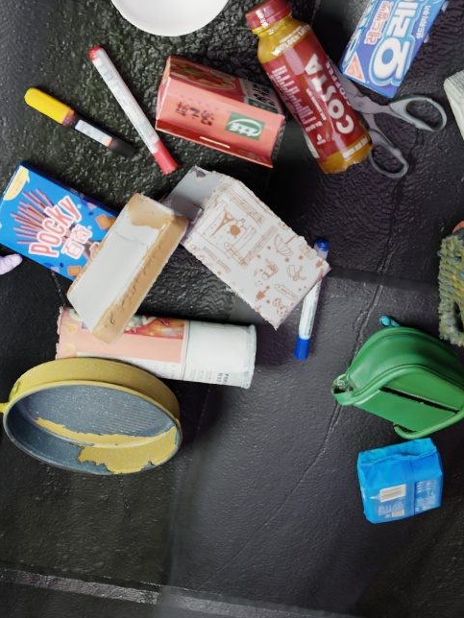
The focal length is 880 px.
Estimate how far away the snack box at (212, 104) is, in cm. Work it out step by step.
Edge pixels: (158, 88), (282, 130)
True size across the view ≈ 12.2 cm
Size in the image = √((282 − 158)² + (130 − 88)²) = 131 px
Depth = focal length × true size / size in the image = 880 × 12.2 / 131 = 82.0 cm
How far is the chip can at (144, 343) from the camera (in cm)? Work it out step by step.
Edge pixels: (58, 339), (255, 358)
True size across the view ≈ 21.8 cm
Size in the image = √((255 − 58)² + (358 − 339)²) = 198 px
Depth = focal length × true size / size in the image = 880 × 21.8 / 198 = 96.9 cm
